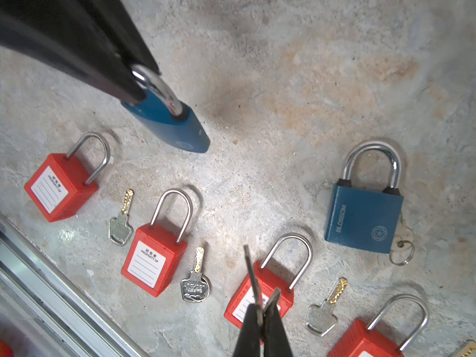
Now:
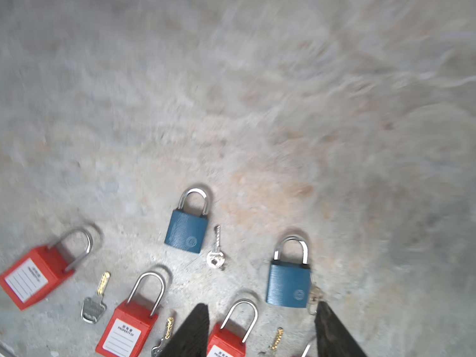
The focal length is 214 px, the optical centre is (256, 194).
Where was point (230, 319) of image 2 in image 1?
[273, 258]
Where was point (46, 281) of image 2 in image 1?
[66, 192]
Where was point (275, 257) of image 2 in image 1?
[343, 177]
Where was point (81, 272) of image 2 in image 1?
[105, 188]
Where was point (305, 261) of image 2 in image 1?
[393, 185]
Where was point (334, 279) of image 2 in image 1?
[438, 217]
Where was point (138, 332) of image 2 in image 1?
[163, 258]
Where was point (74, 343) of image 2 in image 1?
[106, 264]
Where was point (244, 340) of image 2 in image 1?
[291, 287]
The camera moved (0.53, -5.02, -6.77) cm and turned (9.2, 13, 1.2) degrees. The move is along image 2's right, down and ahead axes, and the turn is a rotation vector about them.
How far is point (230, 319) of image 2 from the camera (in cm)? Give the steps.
Same point in image 1: (273, 258)
Lens distortion: small, but non-square pixels can throw off triangulation
Depth ≈ 23.5 cm
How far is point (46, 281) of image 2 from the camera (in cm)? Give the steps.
Same point in image 1: (66, 192)
Lens distortion: small, but non-square pixels can throw off triangulation
Depth ≈ 20.7 cm
